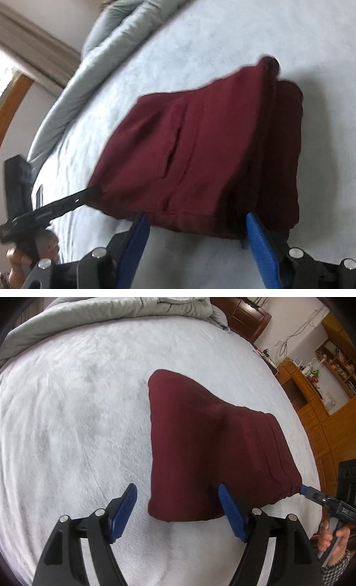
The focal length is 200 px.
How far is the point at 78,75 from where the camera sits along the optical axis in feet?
2.423

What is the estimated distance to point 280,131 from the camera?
16.1 centimetres

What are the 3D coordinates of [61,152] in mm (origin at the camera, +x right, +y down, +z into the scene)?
(-466, 20, 687)

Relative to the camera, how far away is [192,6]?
2.220ft

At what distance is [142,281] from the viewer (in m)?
0.222

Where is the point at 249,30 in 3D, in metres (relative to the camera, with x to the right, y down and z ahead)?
(0.146, -0.253, 0.355)

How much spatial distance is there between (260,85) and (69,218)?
490 mm

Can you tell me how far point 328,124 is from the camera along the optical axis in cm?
16.9

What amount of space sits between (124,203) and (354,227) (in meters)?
0.249

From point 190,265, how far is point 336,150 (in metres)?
0.206

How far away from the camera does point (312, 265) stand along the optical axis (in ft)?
0.176

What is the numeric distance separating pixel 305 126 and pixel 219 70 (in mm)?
205

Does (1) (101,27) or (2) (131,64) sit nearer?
(2) (131,64)

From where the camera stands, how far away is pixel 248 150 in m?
0.146

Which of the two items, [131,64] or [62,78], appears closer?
[131,64]

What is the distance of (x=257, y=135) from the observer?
0.150 m

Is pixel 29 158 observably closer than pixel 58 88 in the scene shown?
Yes

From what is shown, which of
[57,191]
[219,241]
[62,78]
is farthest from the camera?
[62,78]

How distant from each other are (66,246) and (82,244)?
0.087 m

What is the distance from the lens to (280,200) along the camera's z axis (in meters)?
0.136

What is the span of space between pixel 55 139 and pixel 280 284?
945mm

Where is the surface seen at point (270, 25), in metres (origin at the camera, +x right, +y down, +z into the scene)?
(0.181, -0.255, 0.320)

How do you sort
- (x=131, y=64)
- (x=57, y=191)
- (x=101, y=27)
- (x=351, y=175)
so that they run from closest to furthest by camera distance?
1. (x=351, y=175)
2. (x=57, y=191)
3. (x=131, y=64)
4. (x=101, y=27)
